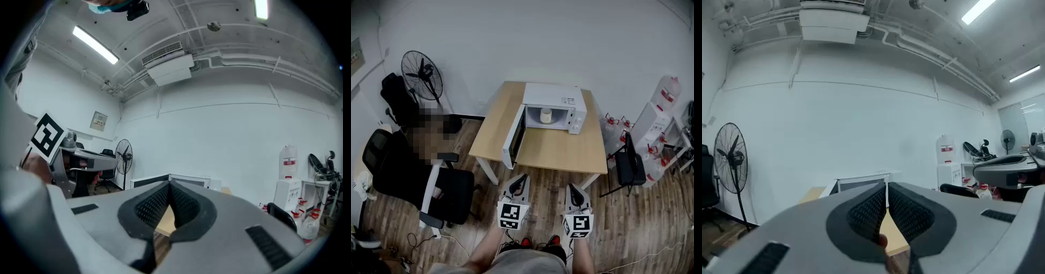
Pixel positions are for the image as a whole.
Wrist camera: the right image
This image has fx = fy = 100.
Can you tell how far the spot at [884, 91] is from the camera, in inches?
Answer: The spot at [884, 91] sits 59.9 inches from the camera.
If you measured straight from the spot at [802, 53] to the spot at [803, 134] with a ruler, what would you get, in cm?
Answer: The 3D distance between the spot at [802, 53] and the spot at [803, 134] comes to 133.9 centimeters.
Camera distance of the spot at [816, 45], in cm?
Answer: In camera coordinates, the spot at [816, 45] has a depth of 132.9 centimeters.
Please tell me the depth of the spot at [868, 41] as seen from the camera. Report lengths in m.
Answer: The spot at [868, 41] sits 1.573 meters from the camera.
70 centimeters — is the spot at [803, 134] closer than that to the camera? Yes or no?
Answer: No
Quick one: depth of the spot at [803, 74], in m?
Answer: The spot at [803, 74] has a depth from the camera of 1.223 meters.
